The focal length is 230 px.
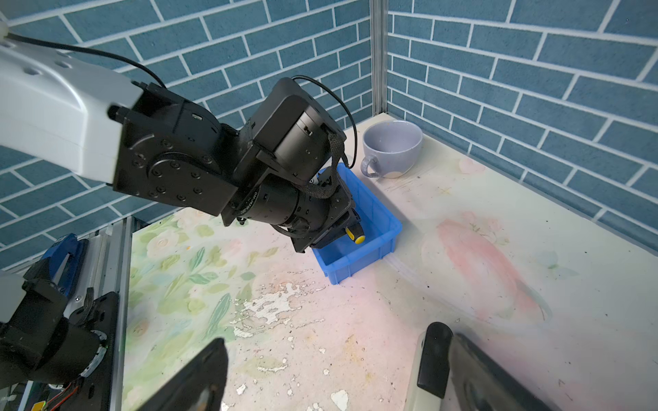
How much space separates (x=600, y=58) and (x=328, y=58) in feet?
1.585

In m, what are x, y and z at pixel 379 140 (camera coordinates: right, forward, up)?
(0.112, 0.527, 0.150)

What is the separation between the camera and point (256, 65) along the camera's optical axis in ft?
1.668

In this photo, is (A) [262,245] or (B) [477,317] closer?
(B) [477,317]

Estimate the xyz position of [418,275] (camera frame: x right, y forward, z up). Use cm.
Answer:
(13.6, 35.7, -9.4)

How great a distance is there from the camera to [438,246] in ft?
1.268

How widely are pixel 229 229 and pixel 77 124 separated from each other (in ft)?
1.189

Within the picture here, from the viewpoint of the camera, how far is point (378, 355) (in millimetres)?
296

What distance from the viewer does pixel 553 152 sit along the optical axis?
405mm

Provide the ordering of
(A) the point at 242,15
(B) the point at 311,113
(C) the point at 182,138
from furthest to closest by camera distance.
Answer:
(A) the point at 242,15 > (B) the point at 311,113 > (C) the point at 182,138

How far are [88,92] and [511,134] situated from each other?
591 mm

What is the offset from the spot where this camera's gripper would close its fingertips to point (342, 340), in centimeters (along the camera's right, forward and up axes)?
(1.2, 21.8, -11.3)

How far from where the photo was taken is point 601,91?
12.75 inches

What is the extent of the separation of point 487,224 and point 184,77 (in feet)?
2.049

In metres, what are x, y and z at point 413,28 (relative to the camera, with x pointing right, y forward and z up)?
(0.191, 0.529, 0.391)

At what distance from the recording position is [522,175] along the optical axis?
0.467 metres

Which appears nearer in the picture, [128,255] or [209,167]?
[209,167]

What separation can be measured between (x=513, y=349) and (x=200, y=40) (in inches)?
26.59

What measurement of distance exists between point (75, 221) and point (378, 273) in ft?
2.138

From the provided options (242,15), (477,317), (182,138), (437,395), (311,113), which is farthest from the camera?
(242,15)

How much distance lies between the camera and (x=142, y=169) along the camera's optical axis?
154 millimetres

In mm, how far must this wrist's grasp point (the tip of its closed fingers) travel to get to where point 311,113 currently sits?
148

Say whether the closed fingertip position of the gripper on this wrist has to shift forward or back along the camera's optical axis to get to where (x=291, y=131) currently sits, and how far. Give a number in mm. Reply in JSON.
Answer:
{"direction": "forward", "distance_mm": 85}

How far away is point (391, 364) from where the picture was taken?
28.8cm

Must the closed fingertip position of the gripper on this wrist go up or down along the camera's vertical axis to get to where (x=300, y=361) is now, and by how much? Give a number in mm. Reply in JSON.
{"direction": "down", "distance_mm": 134}

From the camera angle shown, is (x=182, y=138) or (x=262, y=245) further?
(x=262, y=245)

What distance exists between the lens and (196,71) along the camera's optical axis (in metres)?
0.462
